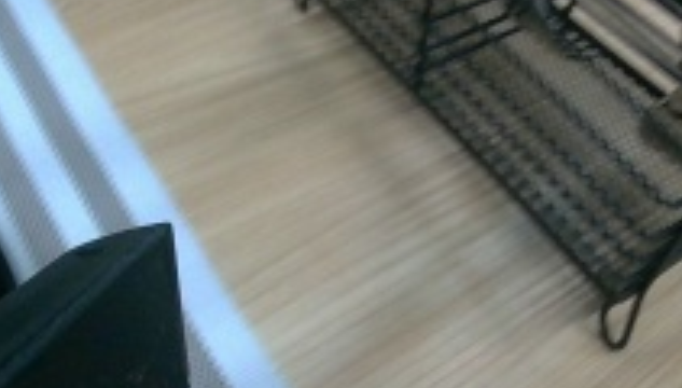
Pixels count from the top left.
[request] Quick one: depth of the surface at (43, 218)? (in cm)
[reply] 25.8
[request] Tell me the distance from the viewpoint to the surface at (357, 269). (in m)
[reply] 0.243
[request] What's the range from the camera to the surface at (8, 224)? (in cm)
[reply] 25.7
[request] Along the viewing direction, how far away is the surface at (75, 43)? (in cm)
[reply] 31.1
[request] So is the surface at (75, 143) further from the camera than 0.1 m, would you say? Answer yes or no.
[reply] Yes.
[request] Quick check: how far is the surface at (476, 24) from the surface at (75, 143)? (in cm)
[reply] 17.3
